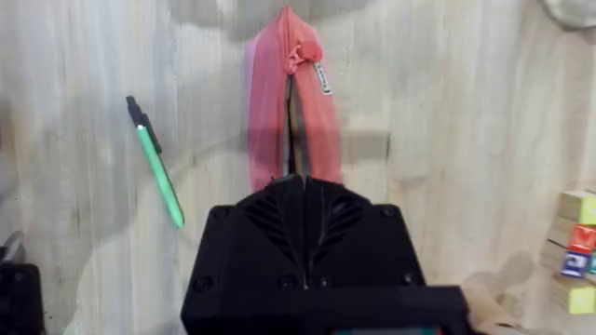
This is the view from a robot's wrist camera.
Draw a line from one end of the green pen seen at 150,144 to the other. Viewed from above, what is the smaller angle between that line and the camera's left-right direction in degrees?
Approximately 72 deg

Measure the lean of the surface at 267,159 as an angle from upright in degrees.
Approximately 43 deg

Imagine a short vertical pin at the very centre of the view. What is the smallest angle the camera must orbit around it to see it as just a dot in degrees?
Approximately 9 deg

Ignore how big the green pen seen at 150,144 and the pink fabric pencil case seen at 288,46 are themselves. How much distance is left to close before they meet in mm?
Approximately 91 millimetres

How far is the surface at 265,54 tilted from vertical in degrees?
Approximately 26 deg

